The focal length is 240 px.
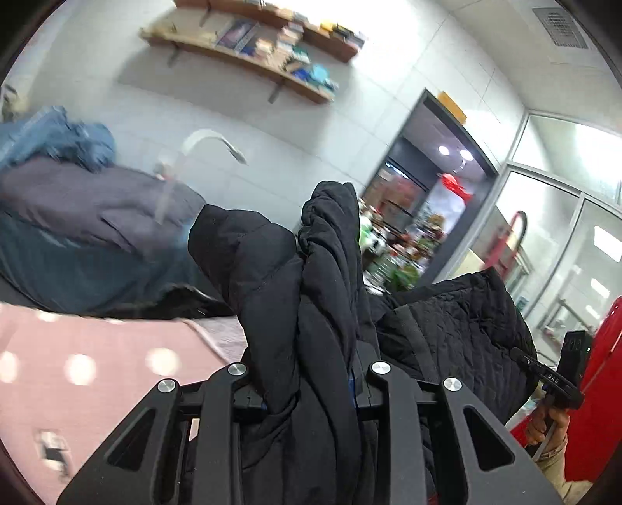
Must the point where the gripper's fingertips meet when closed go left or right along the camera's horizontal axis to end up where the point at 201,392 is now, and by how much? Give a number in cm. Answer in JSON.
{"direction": "left", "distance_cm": 3.9}

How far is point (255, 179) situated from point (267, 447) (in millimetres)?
1389

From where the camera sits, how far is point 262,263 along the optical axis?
98 mm

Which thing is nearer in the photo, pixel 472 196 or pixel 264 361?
pixel 264 361

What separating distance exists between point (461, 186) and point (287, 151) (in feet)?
9.425

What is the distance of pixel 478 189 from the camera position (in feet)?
5.516

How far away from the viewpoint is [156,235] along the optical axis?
67.3 centimetres

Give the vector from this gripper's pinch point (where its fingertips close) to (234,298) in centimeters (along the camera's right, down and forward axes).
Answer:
(-3.2, -1.9, -3.4)

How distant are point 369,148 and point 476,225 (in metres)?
1.190

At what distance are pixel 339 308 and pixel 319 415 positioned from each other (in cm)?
4.2

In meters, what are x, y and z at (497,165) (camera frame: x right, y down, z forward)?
(1.661, -0.841, 1.489)

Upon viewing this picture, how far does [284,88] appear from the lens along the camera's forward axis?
1068 mm

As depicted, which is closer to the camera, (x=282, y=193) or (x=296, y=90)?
(x=296, y=90)

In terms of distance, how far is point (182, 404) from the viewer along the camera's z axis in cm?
6.1

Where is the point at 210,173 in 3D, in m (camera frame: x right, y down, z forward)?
(-0.587, -0.513, 1.240)

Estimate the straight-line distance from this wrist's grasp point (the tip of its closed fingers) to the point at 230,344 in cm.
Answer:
47.5

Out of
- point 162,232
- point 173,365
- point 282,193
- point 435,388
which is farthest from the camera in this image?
point 282,193

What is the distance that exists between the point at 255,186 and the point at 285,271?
134.3 centimetres

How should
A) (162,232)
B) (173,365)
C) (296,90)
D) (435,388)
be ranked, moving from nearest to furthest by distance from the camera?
(435,388) < (173,365) < (162,232) < (296,90)

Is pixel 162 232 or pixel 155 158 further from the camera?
pixel 155 158

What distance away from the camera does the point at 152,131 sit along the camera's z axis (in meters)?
1.034

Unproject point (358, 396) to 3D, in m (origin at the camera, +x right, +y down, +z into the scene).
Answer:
(0.017, 0.048, 0.073)

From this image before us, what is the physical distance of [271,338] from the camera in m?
0.084

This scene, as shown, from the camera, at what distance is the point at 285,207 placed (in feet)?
4.643

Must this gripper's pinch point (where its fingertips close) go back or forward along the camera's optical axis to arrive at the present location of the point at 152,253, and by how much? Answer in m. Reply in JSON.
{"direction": "forward", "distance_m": 0.545}

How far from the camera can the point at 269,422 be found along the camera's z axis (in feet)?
0.222

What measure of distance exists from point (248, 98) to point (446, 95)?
134.1 centimetres
